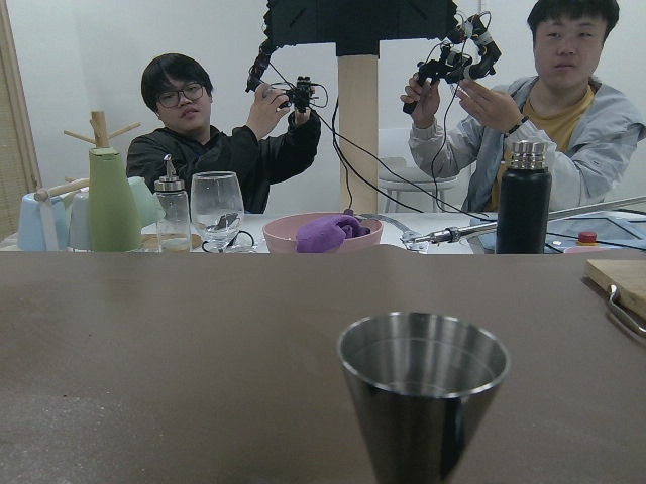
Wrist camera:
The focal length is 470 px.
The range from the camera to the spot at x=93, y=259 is 60.9 cm.
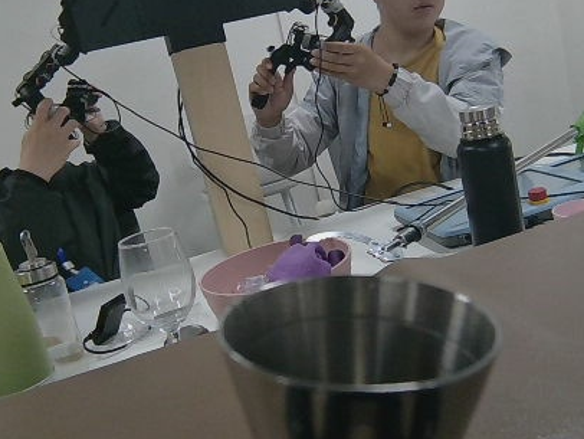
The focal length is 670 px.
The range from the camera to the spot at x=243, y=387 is 21.3 cm.
